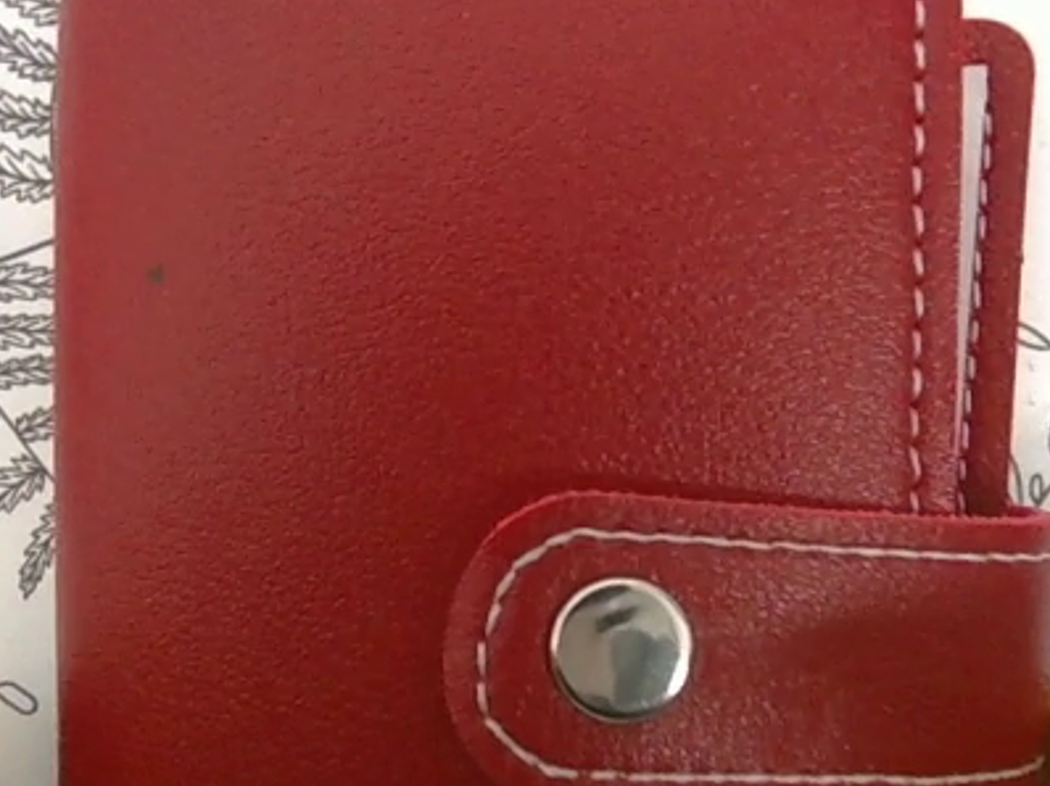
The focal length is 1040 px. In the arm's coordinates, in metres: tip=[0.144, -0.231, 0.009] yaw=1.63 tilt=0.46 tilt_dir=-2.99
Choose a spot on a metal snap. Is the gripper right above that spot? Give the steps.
Metal snap: pixel (623, 650)
Where the gripper would land: (482, 745)
Offset right in the picture ≈ 0.011 m
Offset up in the picture ≈ 0.014 m
Picture right, in the arm's axes = (cos(yaw), sin(yaw)) = (cos(1.63), sin(1.63)) = (-0.059, 0.998)
Picture up, in the arm's axes = (-sin(yaw), cos(yaw)) = (-0.998, -0.059)
Move = offset right × picture right + offset up × picture up = 0.011 × (-0.059, 0.998) + 0.014 × (-0.998, -0.059) = (-0.015, 0.010) m
Target = tip + move = (0.144, -0.231) + (-0.015, 0.010) = (0.129, -0.221) m
Length of the move = √((-0.015)² + 0.010²) = 0.018 m
Lined up (within 0.02 m)? 0.018 < 0.02, so yes
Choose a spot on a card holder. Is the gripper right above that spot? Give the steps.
Card holder: pixel (526, 491)
Where the gripper would land: (482, 745)
Offset right in the picture ≈ 0.005 m
Offset up in the picture ≈ 0.026 m
Picture right, in the arm's axes = (cos(yaw), sin(yaw)) = (cos(1.63), sin(1.63)) = (-0.059, 0.998)
Picture up, in the arm's axes = (-sin(yaw), cos(yaw)) = (-0.998, -0.059)
Move = offset right × picture right + offset up × picture up = 0.005 × (-0.059, 0.998) + 0.026 × (-0.998, -0.059) = (-0.026, 0.003) m
Target = tip + move = (0.144, -0.231) + (-0.026, 0.003) = (0.118, -0.228) m
Length of the move = √((-0.026)² + 0.003²) = 0.026 m
Lined up (within 0.02 m)? 0.026 ≥ 0.02, so no
